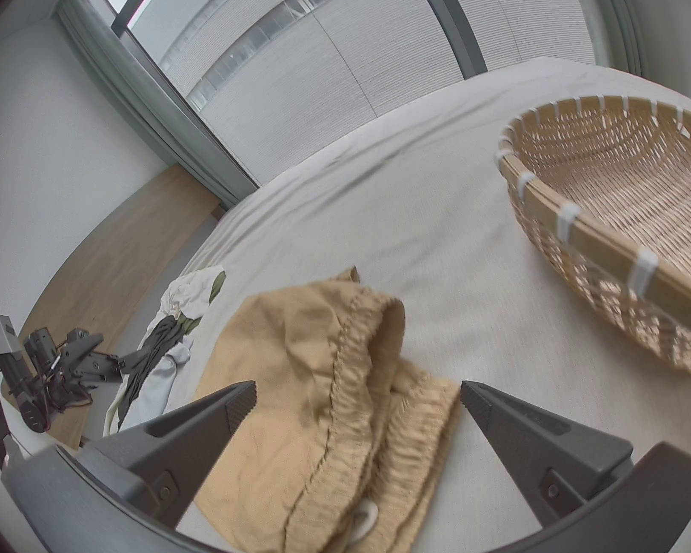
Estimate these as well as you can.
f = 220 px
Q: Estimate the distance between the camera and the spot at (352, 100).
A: Roughly 36.3 in
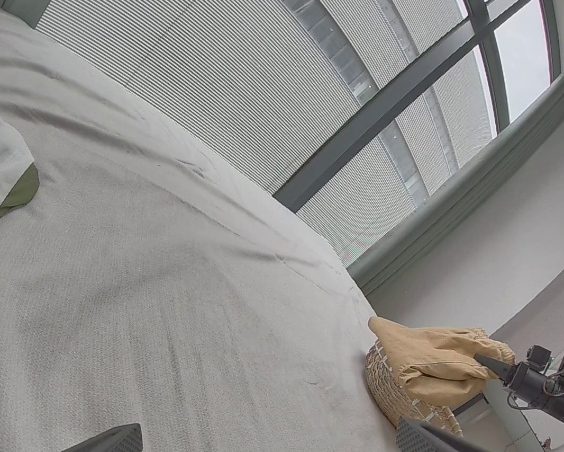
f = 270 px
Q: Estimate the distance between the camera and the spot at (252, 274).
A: Roughly 17.7 in
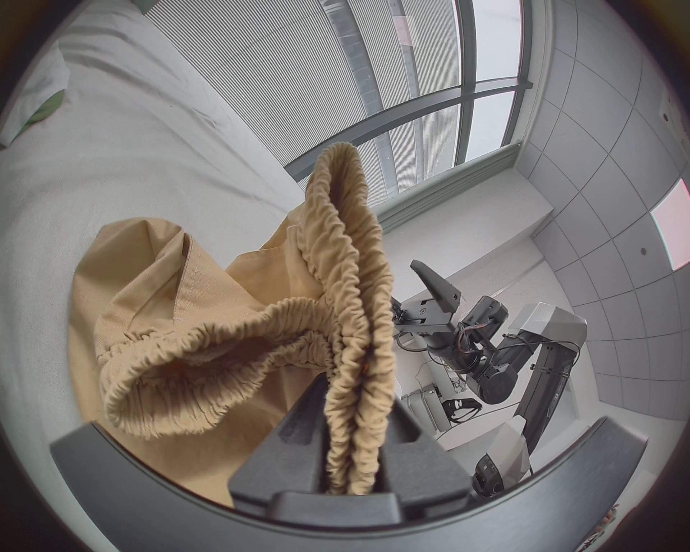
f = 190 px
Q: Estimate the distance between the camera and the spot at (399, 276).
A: Roughly 74.0 in
